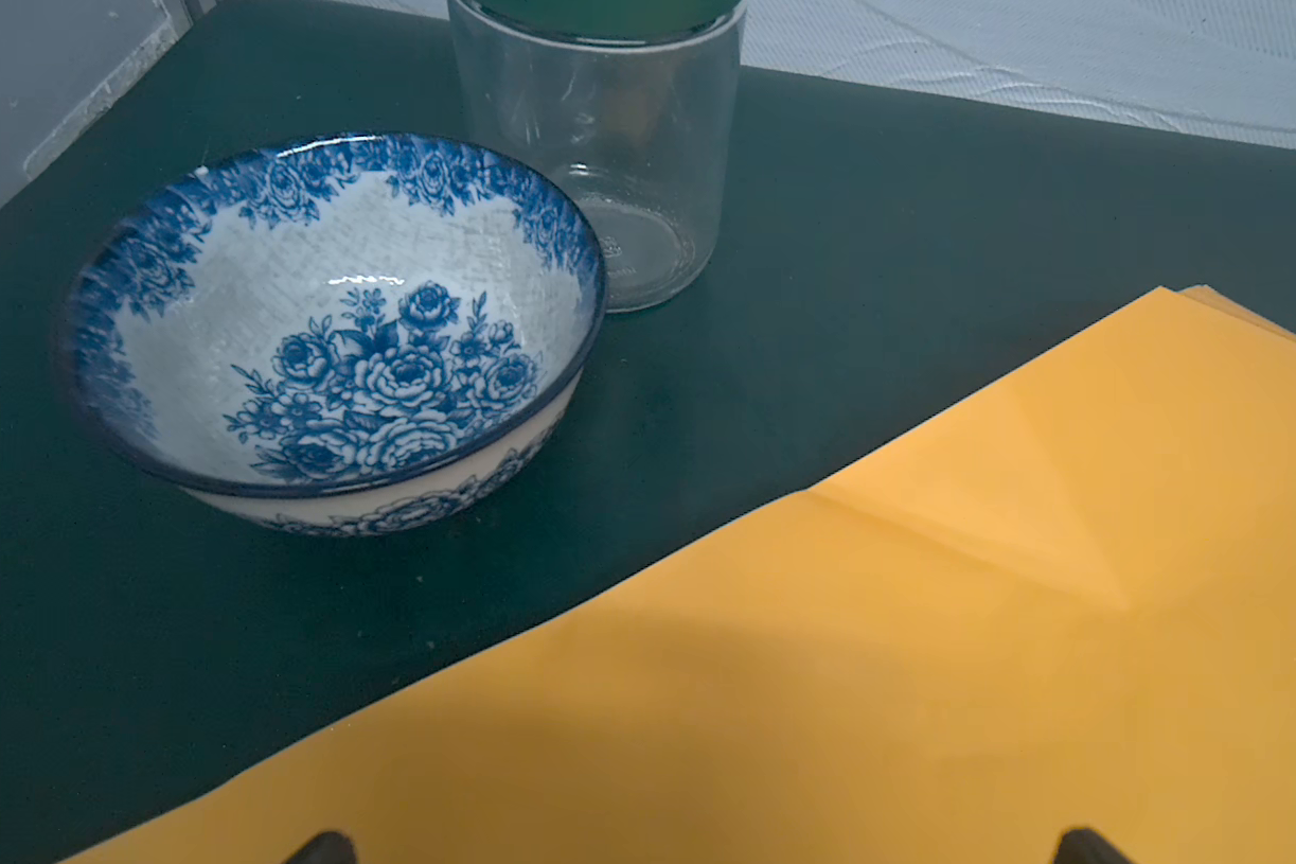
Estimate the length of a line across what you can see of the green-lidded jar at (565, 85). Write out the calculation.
Physical size ≈ 7.3 cm
Opposite edges: (462, 85), (734, 85)
Size in the image = 734 - 462 = 272 px
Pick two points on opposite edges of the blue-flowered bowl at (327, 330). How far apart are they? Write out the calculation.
Physical size ≈ 11.4 cm
Opposite edges: (115, 230), (562, 415)
Size in the image = √((562 - 115)² + (415 - 230)²) = 484 px
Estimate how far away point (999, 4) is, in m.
0.353
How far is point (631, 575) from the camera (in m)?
0.193
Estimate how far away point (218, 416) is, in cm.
17.4
